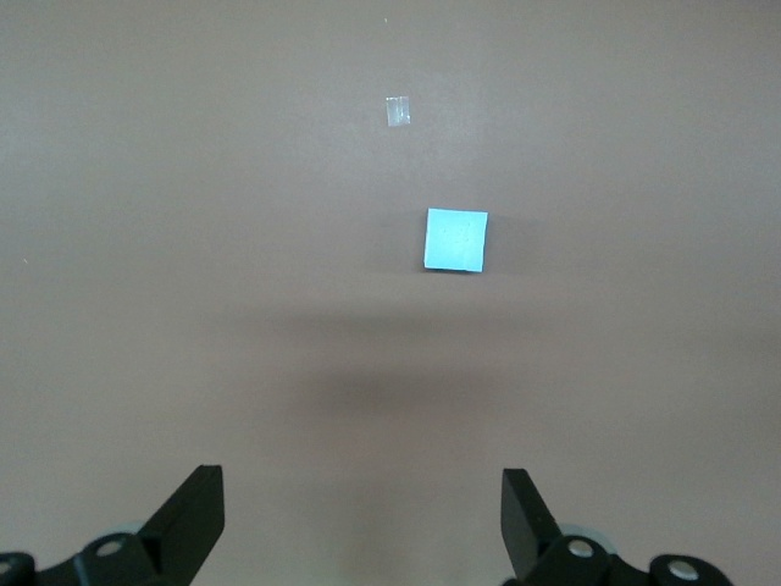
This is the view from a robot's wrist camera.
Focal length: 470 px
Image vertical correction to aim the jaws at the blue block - up
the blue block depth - 50.7 centimetres
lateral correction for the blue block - right
